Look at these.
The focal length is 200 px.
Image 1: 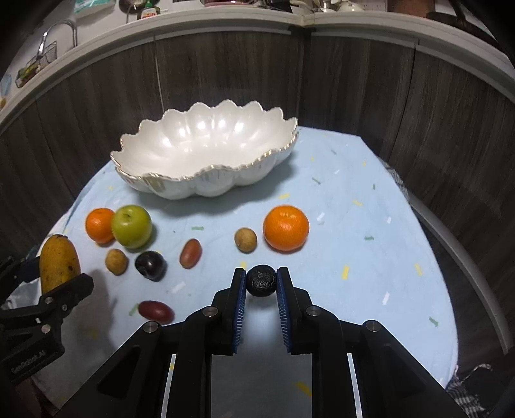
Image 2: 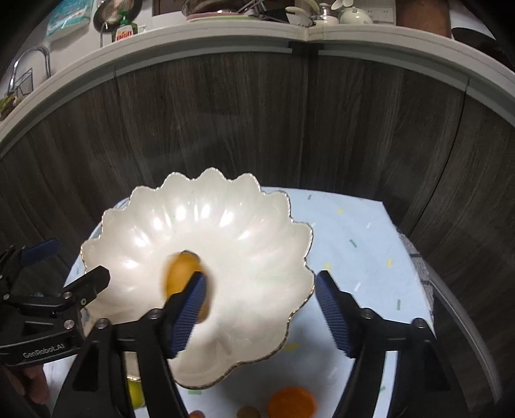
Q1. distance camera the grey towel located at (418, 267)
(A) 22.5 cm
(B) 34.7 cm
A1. (A) 22.5 cm

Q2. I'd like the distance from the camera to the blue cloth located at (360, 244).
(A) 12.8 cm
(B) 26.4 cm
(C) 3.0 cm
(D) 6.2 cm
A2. (B) 26.4 cm

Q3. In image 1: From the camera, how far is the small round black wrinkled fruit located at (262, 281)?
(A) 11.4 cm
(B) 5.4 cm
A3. (A) 11.4 cm

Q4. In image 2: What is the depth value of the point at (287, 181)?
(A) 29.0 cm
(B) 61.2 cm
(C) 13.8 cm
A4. (B) 61.2 cm

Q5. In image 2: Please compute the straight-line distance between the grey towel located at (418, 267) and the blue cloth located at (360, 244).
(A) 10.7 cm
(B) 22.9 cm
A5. (A) 10.7 cm

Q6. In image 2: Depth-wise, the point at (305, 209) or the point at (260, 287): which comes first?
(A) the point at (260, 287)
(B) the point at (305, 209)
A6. (A) the point at (260, 287)

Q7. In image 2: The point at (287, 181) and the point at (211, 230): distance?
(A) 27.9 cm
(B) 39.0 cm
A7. (B) 39.0 cm

